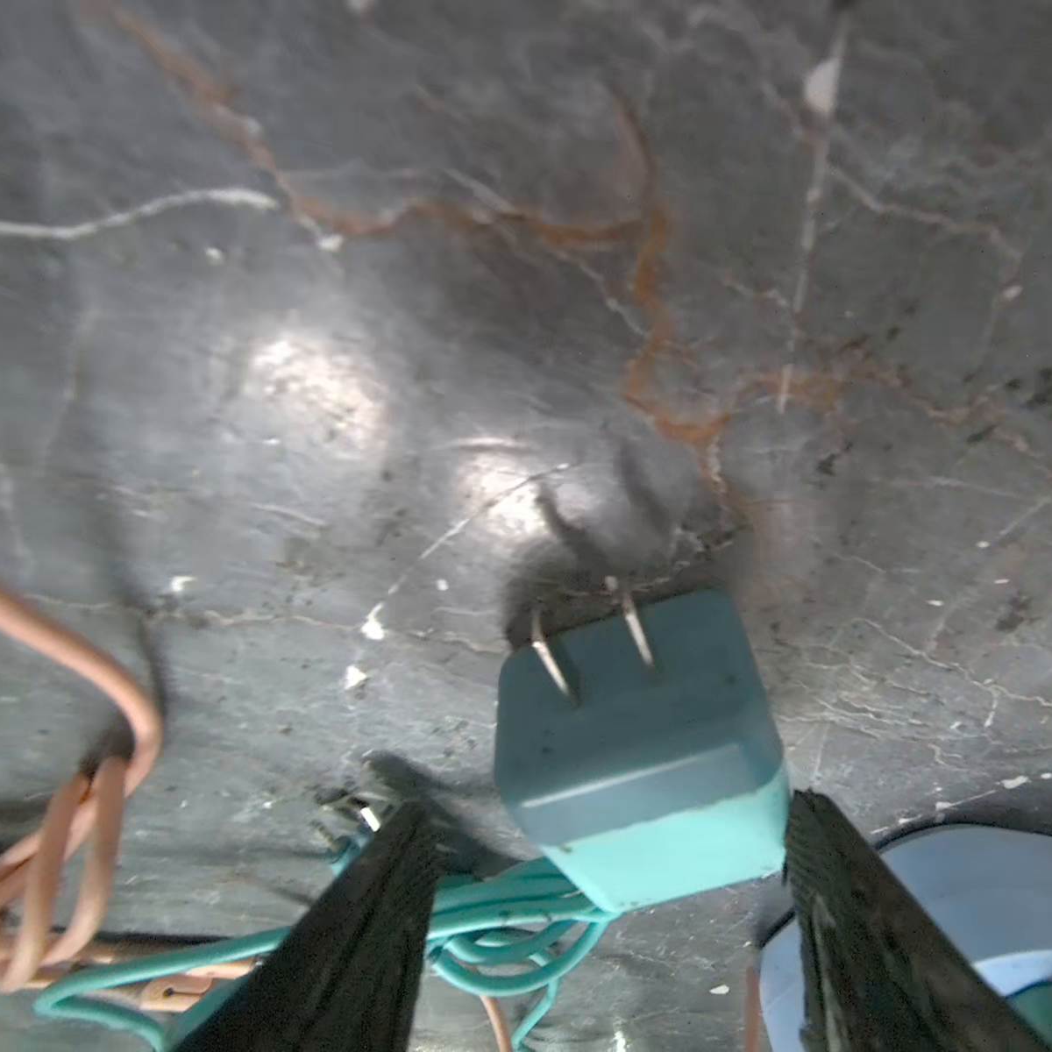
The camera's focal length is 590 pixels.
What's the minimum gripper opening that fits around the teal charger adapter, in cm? 4.1 cm
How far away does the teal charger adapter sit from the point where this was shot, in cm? 8.4 cm
